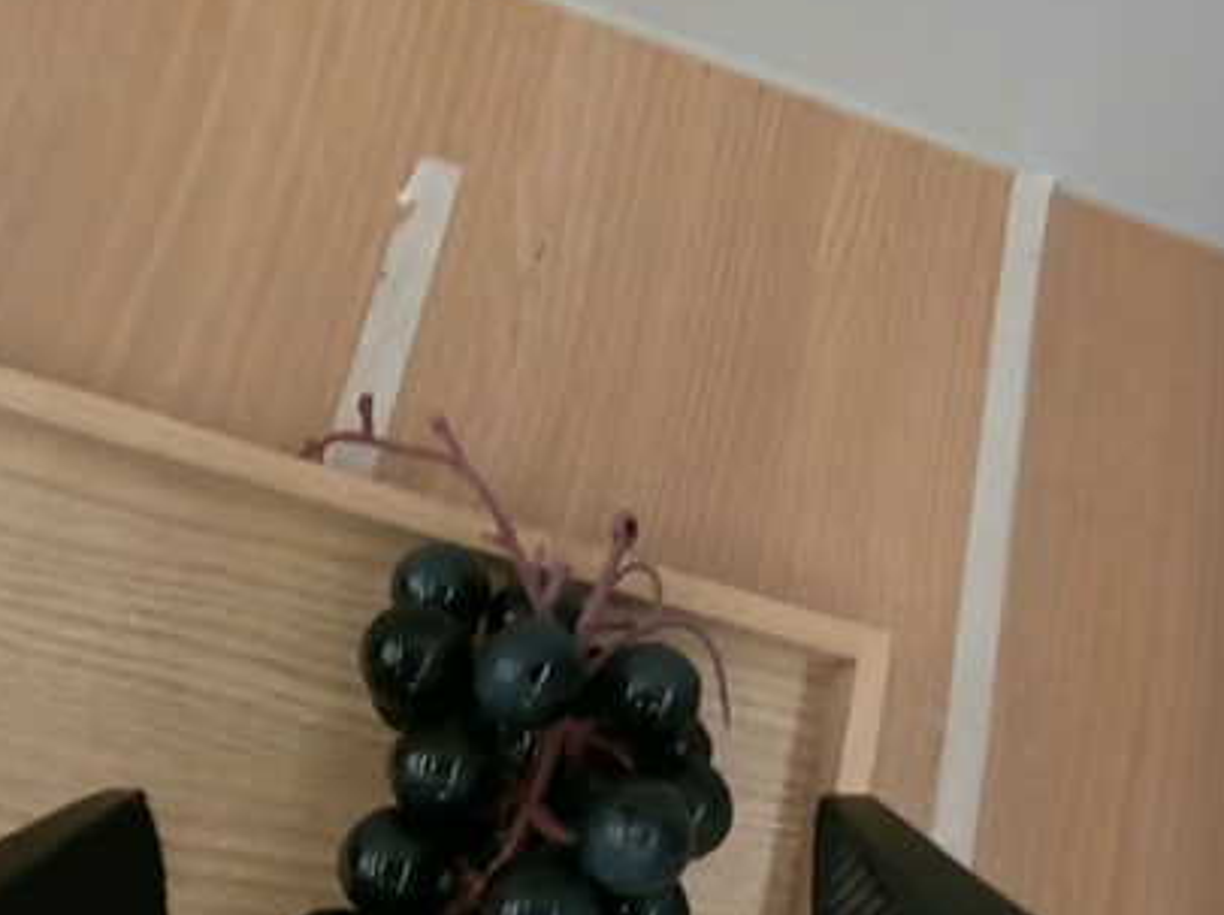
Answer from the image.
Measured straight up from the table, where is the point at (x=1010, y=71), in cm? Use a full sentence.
Measured up from the table, the point at (x=1010, y=71) is at 3.5 centimeters.

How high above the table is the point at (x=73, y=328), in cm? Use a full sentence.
Measured up from the table, the point at (x=73, y=328) is at 0.0 centimeters.

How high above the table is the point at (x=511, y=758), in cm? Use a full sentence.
The point at (x=511, y=758) is 4.1 centimeters above the table.

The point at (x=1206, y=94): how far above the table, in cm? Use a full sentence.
Relative to the table, the height of the point at (x=1206, y=94) is 5.2 centimeters.

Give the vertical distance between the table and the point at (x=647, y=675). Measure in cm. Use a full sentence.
Relative to the table, the height of the point at (x=647, y=675) is 4.7 centimeters.

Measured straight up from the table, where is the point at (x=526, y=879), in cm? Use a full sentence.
Measured up from the table, the point at (x=526, y=879) is at 5.7 centimeters.

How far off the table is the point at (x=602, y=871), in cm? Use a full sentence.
Relative to the table, the height of the point at (x=602, y=871) is 5.9 centimeters.

